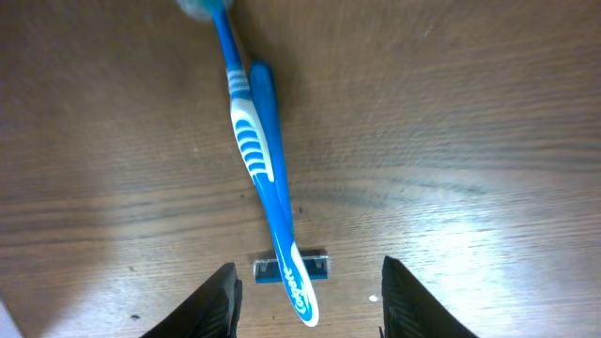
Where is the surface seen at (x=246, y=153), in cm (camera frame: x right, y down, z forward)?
(-2.2, -0.6, 13.2)

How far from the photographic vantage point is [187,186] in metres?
0.164

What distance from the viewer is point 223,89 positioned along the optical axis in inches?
5.73

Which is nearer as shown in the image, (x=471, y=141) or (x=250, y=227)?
(x=471, y=141)

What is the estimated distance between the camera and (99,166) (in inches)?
6.43

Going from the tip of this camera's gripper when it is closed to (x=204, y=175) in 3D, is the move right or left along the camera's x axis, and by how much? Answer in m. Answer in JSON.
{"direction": "left", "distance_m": 0.049}

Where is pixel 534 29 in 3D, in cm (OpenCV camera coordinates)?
(10.1, -5.9, 12.8)

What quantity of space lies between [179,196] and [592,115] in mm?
205

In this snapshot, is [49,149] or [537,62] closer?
[537,62]

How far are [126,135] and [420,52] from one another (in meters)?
0.149

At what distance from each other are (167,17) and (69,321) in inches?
8.18

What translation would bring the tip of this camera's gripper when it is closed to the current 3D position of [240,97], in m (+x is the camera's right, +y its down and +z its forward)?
(-0.024, -0.065, 0.034)

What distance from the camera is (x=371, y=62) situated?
0.137m

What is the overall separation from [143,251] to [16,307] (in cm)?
10.9

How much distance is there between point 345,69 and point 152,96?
0.308ft

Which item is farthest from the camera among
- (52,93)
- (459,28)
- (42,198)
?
(42,198)

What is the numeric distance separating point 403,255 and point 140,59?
0.169 meters

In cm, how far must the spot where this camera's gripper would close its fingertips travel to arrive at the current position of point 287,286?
5.8

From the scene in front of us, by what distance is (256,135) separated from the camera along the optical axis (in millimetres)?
130

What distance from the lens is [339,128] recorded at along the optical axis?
0.486 feet

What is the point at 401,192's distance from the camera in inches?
6.18

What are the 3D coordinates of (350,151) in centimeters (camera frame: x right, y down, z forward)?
(2.6, -0.8, 15.2)

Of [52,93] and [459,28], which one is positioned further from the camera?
[52,93]

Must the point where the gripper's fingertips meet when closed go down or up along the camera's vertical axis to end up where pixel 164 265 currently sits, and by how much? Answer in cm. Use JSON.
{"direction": "down", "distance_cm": 2.4}

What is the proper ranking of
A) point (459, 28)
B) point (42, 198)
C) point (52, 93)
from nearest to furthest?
point (459, 28) < point (52, 93) < point (42, 198)

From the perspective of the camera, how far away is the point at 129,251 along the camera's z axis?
18.0 cm

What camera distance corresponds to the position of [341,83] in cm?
14.1
